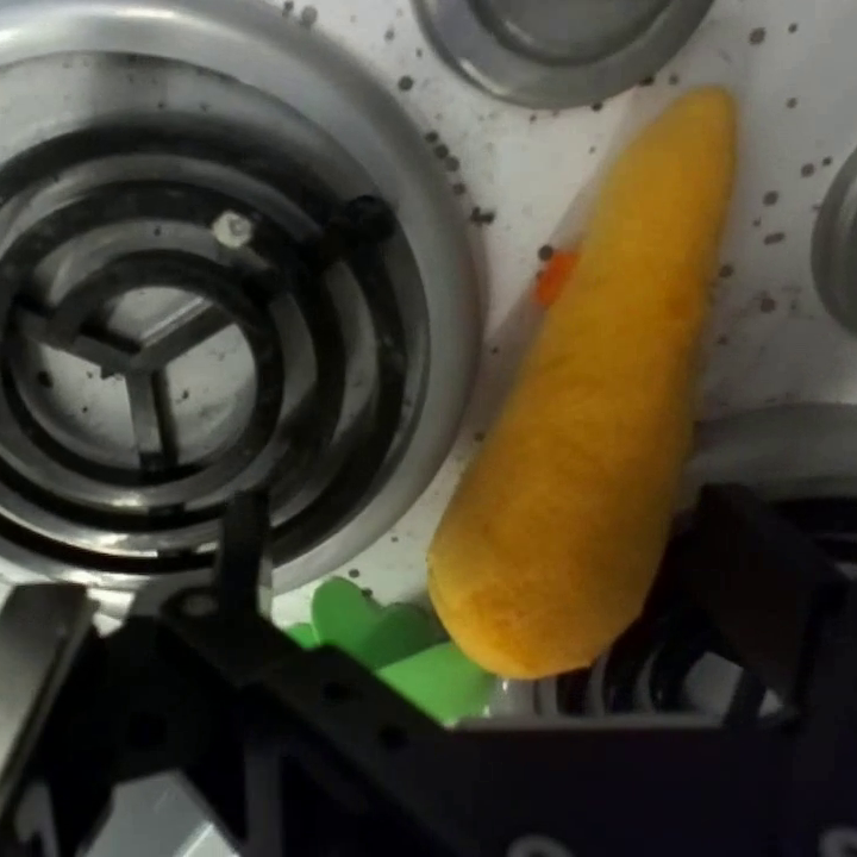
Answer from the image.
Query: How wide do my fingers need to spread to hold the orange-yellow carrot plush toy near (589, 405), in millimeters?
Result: 33 mm.
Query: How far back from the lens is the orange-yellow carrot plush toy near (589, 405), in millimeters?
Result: 158 mm.
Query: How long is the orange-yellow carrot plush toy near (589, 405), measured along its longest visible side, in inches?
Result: 4.5 in.
